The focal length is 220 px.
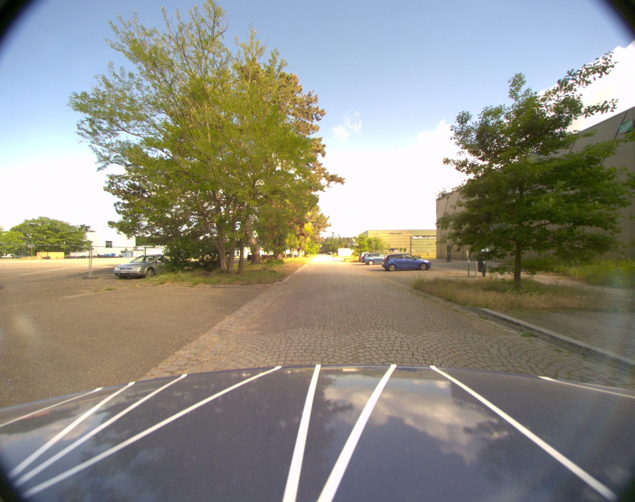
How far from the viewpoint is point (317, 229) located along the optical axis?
42.0m

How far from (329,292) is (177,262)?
357 inches

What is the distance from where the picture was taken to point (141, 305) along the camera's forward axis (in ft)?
23.7

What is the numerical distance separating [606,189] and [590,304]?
2987 mm

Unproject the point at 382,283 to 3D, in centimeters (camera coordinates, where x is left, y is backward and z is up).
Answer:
(-351, -1239, -166)

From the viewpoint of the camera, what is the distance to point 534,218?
18.5 ft

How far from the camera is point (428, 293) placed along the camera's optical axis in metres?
8.73

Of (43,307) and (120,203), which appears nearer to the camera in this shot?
(43,307)

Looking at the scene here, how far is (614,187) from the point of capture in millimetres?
5712

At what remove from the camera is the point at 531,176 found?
6.86 m

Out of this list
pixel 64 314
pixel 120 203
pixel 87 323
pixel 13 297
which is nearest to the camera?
pixel 87 323

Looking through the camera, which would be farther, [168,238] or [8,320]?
[168,238]

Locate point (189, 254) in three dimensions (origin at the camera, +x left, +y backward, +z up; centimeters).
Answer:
(688, -1188, -5)

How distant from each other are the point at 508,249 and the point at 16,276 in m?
29.9

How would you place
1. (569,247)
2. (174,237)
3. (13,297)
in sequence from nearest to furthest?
(569,247), (13,297), (174,237)

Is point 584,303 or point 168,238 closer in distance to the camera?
point 584,303

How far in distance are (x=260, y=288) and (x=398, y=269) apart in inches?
492

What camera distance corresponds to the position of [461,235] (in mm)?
8815

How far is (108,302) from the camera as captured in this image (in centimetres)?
766

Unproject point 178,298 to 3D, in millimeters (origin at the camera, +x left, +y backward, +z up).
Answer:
(5252, -8329, -1690)

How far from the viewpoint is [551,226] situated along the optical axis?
574 cm

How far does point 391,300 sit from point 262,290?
232 inches

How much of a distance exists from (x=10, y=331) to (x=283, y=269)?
1359 cm
